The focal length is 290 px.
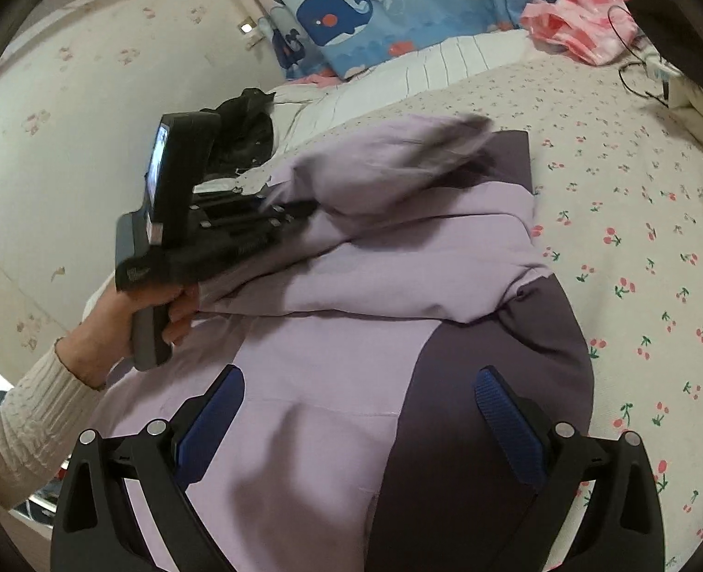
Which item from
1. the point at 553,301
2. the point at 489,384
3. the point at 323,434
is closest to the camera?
the point at 489,384

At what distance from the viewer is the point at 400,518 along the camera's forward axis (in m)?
0.092

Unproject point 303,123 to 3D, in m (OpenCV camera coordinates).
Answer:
(-0.150, -0.503, 0.779)

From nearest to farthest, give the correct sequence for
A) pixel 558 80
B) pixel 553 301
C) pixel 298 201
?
pixel 553 301, pixel 298 201, pixel 558 80

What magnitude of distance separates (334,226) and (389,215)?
4.1 centimetres

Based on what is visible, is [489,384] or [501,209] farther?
[501,209]

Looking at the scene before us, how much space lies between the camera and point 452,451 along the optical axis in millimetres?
104

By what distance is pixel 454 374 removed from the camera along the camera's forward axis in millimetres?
129

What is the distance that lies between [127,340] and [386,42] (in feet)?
3.565

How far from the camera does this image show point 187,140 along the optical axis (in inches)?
4.93

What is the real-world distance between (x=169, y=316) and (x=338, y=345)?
0.131 metres

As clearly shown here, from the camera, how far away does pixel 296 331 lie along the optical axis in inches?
8.22

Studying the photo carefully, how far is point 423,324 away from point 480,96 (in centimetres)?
44.0

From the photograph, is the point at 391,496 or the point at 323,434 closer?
the point at 391,496

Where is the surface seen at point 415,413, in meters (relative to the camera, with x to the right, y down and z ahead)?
(0.030, 0.061, 0.124)

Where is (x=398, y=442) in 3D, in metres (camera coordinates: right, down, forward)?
(0.021, 0.073, 0.118)

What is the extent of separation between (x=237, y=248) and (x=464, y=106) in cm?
41.6

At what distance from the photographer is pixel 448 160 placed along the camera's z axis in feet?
0.557

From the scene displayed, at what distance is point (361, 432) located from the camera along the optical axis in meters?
0.136

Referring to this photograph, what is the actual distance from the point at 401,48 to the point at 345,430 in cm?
108.6

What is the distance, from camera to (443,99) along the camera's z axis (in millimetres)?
430

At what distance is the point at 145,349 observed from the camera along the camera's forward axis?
0.178 m

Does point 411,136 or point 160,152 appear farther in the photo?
point 411,136
